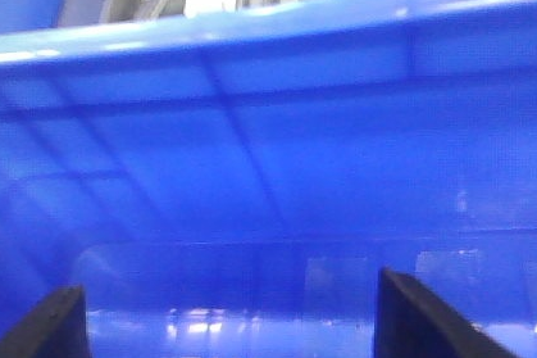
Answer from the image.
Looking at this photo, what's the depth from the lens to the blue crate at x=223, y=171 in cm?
The depth is 28.8 cm.

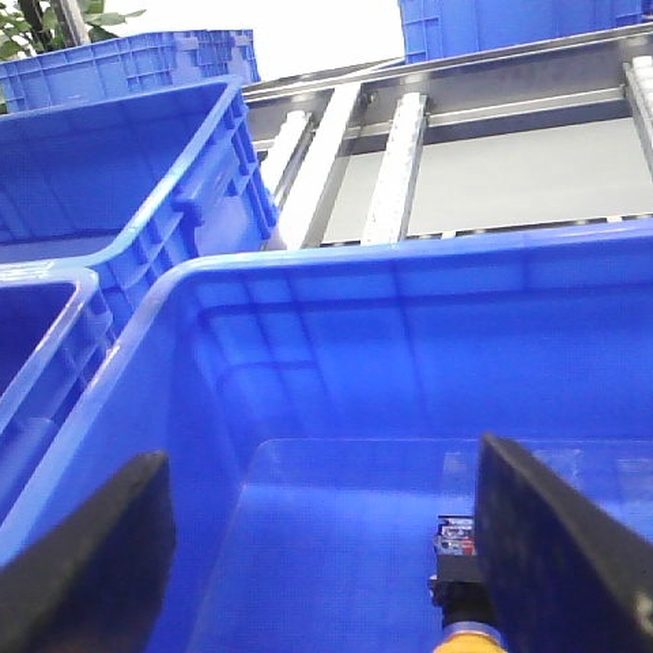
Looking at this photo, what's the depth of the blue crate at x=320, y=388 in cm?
The depth is 45.2 cm.

